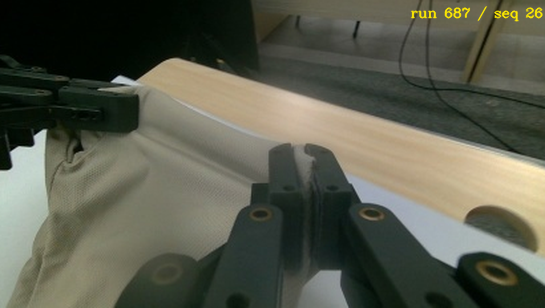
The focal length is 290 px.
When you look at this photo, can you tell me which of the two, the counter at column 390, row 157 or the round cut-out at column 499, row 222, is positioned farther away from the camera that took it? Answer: The counter.
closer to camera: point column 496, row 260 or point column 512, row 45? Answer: Point column 496, row 260.
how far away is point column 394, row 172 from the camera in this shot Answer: 11.4 in.
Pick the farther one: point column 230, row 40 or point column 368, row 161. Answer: Point column 230, row 40.
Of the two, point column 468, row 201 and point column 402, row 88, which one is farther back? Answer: Point column 402, row 88.
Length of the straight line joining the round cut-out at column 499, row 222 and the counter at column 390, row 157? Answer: 4.2 in.
